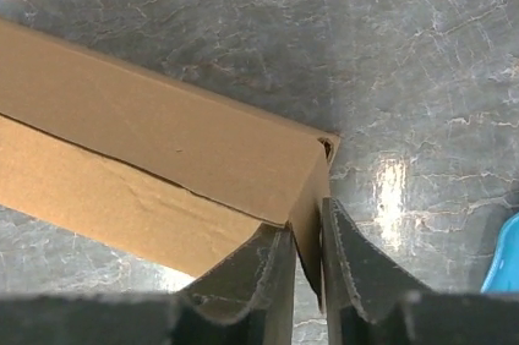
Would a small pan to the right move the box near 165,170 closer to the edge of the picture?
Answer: yes
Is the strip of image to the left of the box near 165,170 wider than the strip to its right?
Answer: no
